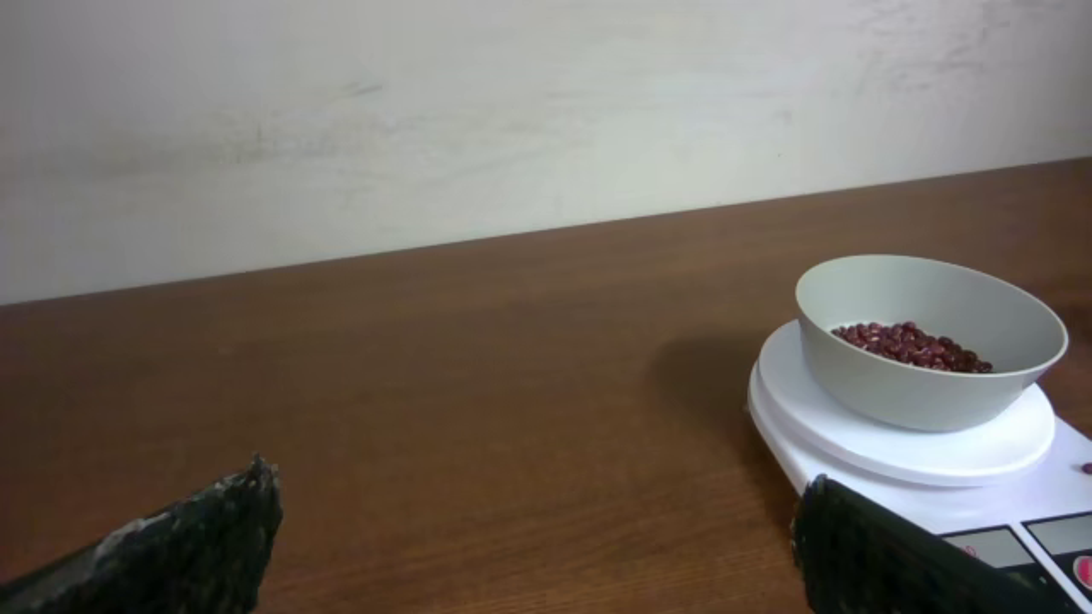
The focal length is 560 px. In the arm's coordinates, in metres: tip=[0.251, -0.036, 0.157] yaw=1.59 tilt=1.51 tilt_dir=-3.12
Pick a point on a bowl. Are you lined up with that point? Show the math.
Bowl: pixel (968, 307)
Going straight down, the gripper lands: below the image
Error right in the image ≈ 0.232 m
Error up in the image ≈ 0.205 m
Image right, in the arm's axes = (cos(yaw), sin(yaw)) = (cos(1.59), sin(1.59)) = (-0.019, 1.000)
Image up, in the arm's axes = (-sin(yaw), cos(yaw)) = (-1.000, -0.019)
Move = error right · image right + error up · image up = 0.232 · (-0.019, 1.000) + 0.205 · (-1.000, -0.019) = (-0.209, 0.228) m
Goal = tip + move = (0.251, -0.036) + (-0.209, 0.228) = (0.042, 0.192) m
Distance to move = √((-0.209)² + 0.228²) = 0.309 m
Lined up (within 0.02 m)? 0.309 ≥ 0.02, so no
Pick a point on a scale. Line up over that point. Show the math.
Scale: pixel (987, 483)
Going straight down, the gripper lands: below the image
Error right in the image ≈ 0.196 m
Error up in the image ≈ 0.117 m
Image right, in the arm's axes = (cos(yaw), sin(yaw)) = (cos(1.59), sin(1.59)) = (-0.019, 1.000)
Image up, in the arm's axes = (-sin(yaw), cos(yaw)) = (-1.000, -0.019)
Move = error right · image right + error up · image up = 0.196 · (-0.019, 1.000) + 0.117 · (-1.000, -0.019) = (-0.121, 0.194) m
Goal = tip + move = (0.251, -0.036) + (-0.121, 0.194) = (0.130, 0.158) m
Distance to move = √((-0.121)² + 0.194²) = 0.229 m
Lined up already (within 0.02 m)? 0.229 ≥ 0.02, so no
